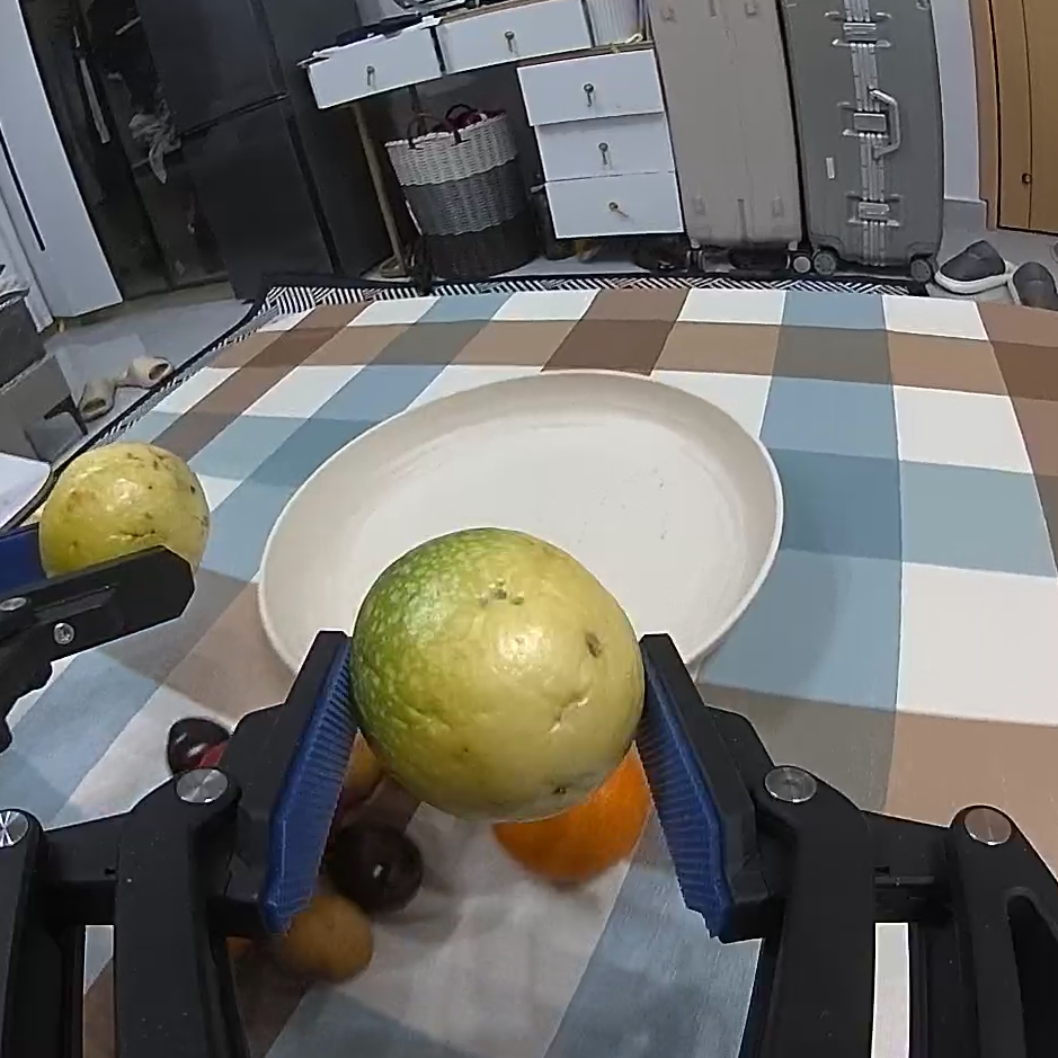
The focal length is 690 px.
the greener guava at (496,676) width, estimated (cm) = 5
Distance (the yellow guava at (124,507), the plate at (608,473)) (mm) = 194
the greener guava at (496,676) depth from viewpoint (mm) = 89
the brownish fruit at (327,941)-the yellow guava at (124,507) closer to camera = brownish fruit
